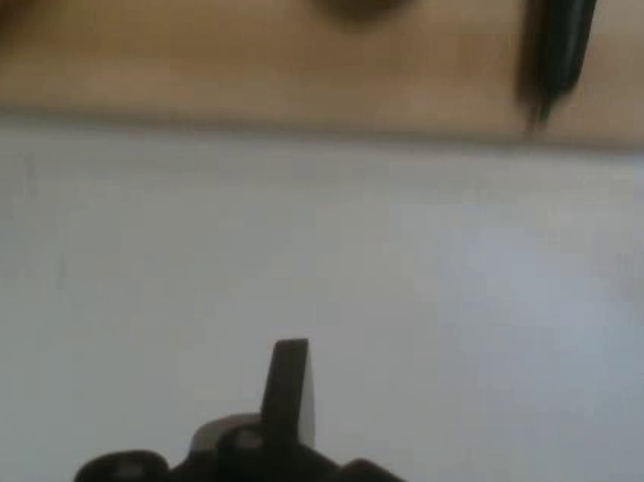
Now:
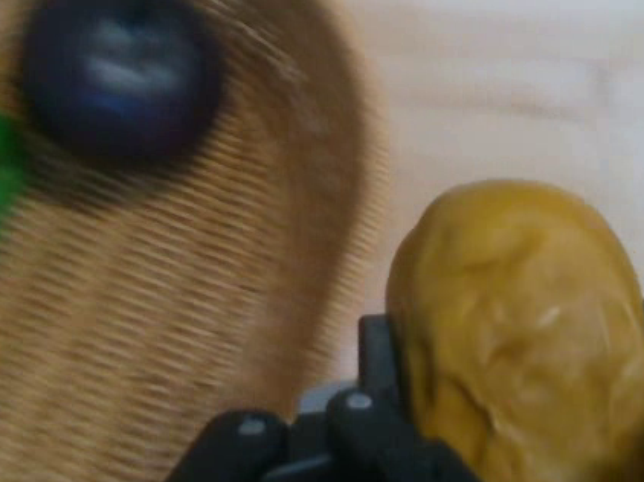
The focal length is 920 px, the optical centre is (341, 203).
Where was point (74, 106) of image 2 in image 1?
out of view
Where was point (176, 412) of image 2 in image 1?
out of view
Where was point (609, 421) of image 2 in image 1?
out of view
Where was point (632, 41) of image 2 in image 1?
out of view
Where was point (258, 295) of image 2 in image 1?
out of view
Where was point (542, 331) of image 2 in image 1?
out of view
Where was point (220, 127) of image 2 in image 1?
out of view
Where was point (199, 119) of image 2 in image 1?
out of view
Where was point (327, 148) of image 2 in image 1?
out of view
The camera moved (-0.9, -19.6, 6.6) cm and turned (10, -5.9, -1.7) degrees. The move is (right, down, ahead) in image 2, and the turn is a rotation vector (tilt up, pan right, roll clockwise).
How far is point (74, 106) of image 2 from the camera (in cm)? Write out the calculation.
In image 1: out of view, so can't triangulate
Depth ~ 33.5 cm
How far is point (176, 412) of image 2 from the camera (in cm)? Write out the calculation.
In image 1: out of view, so can't triangulate
Depth ~ 35.5 cm
